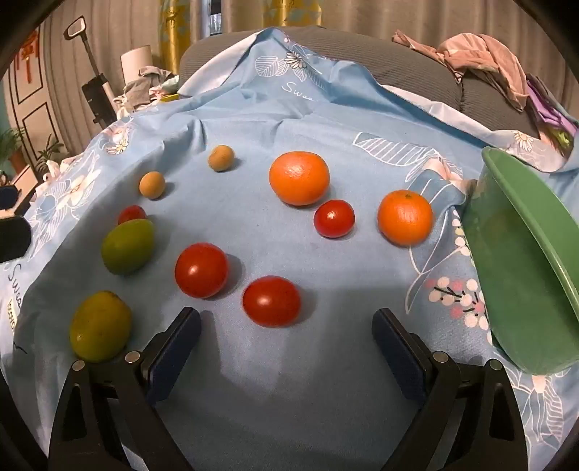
Query: Counting pixel columns from the left edge, does the big orange at pixel (298, 175) sit in a lower-numbered column than the green fruit at pixel (127, 247)?
Result: No.
Query: If the photo is cropped starting at the lower edge, would the big orange at pixel (298, 175) be removed before the green fruit at pixel (127, 247)?
Result: No.
Query: Is the green fruit at pixel (127, 247) neither left of the centre nor in the exact middle of the photo?
Result: No.
